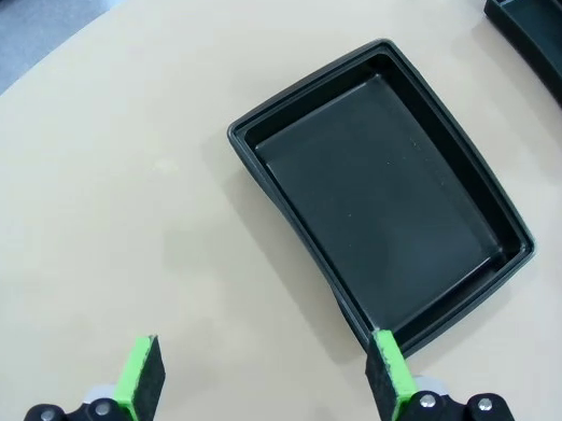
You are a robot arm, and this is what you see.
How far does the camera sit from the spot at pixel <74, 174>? 28.7 centimeters
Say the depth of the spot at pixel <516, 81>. 28.4 centimeters
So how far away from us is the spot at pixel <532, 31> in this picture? 29.1 centimeters
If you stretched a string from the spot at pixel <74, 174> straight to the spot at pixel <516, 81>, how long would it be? 38.5 centimeters
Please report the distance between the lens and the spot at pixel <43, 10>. 139.1 centimeters
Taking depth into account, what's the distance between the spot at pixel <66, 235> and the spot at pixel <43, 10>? 173.7 centimeters
